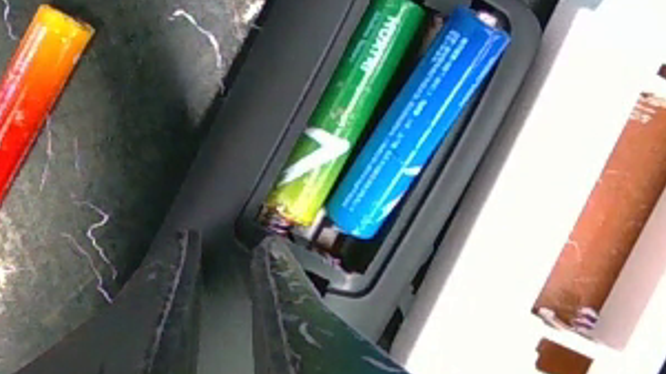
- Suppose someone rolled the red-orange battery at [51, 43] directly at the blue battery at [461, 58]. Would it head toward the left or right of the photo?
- Right.
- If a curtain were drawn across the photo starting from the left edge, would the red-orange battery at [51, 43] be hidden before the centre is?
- Yes.
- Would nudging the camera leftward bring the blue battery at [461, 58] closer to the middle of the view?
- No.
